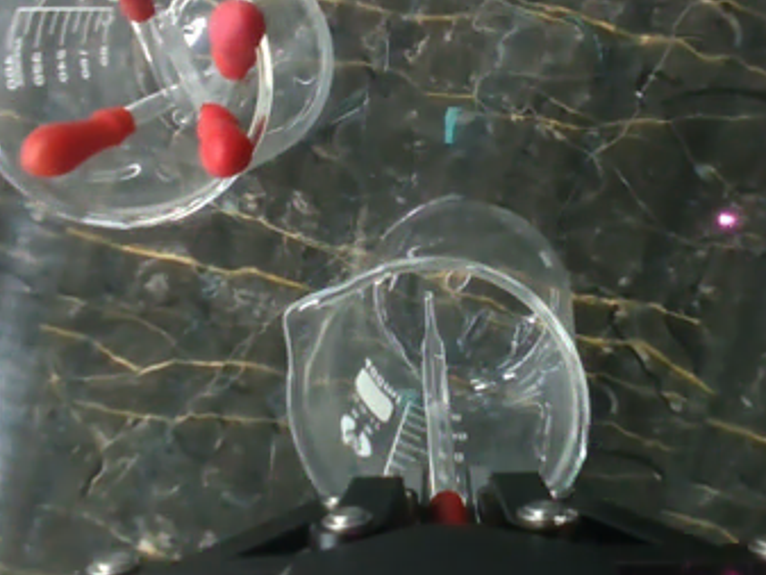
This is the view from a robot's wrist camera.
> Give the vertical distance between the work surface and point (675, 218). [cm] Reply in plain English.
Point (675, 218) is 0.0 centimetres above the work surface.
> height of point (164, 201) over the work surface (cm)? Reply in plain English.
Relative to the work surface, the height of point (164, 201) is 10.3 centimetres.
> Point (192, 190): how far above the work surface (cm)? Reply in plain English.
Point (192, 190) is 10.1 centimetres above the work surface.
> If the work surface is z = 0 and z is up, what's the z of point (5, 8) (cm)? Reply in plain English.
Point (5, 8) is 9.6 centimetres above the work surface.
